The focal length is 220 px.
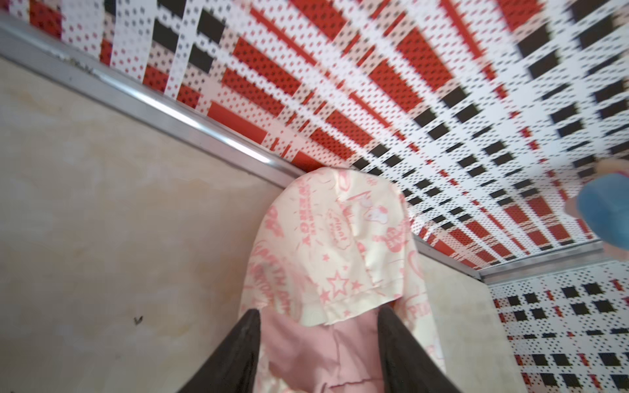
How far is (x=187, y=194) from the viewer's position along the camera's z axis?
182 mm

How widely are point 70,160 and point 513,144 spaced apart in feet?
1.449

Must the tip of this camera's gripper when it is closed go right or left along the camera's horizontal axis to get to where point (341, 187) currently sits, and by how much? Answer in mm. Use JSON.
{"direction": "right", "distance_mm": 32}

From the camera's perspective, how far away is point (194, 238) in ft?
0.560

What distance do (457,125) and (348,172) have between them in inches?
5.57

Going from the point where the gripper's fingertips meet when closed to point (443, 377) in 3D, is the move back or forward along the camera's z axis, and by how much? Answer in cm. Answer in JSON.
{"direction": "back", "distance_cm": 3.4}

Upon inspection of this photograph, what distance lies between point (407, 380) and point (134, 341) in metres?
0.149

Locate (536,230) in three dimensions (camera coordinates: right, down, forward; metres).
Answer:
(0.441, 0.068, 0.444)

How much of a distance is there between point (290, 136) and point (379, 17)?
0.151 m

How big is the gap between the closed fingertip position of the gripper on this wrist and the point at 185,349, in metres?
0.103

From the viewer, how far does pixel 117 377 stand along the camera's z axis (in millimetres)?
118

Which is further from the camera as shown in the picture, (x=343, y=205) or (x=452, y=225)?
(x=452, y=225)

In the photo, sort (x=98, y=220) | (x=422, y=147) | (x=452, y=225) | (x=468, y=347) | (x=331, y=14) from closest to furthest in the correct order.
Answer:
(x=98, y=220), (x=331, y=14), (x=422, y=147), (x=468, y=347), (x=452, y=225)

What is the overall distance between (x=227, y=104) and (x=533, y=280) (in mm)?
739

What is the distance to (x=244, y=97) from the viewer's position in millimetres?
244

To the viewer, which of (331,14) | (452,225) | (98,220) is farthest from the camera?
(452,225)

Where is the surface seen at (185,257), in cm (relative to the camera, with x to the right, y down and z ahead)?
(-9.7, 4.3, 16.2)

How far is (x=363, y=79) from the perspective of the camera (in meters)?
0.225

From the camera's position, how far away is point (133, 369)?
122 mm

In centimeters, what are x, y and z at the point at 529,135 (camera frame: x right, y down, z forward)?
(26.3, -6.8, 27.3)

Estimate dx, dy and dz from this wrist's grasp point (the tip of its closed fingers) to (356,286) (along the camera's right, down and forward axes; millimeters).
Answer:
(39, 38, 130)

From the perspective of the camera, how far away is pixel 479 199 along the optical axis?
15.12 inches

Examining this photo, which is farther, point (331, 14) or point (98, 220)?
point (331, 14)

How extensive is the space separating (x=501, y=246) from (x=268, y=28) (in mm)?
599

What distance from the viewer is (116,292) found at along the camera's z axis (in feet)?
0.431

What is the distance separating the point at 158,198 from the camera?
0.550ft

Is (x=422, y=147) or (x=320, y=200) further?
(x=422, y=147)
